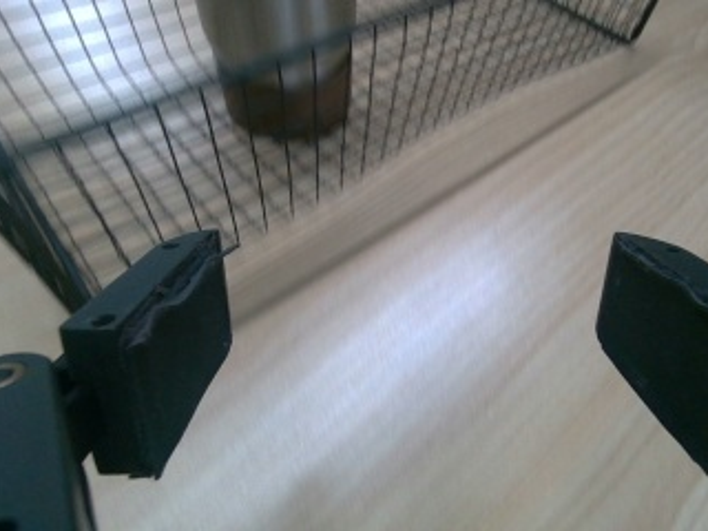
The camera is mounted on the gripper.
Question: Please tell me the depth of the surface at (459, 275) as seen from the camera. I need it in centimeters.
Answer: About 20.2 centimeters from the camera.

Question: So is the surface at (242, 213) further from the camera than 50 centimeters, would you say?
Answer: No.

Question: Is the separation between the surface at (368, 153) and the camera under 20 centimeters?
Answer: No.

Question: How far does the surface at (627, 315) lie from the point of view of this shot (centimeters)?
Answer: It's roughly 8.8 centimeters from the lens.

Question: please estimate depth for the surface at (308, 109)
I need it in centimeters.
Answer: It's 23.8 centimeters away.

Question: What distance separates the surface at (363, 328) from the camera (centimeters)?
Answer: It's about 18.7 centimeters away.

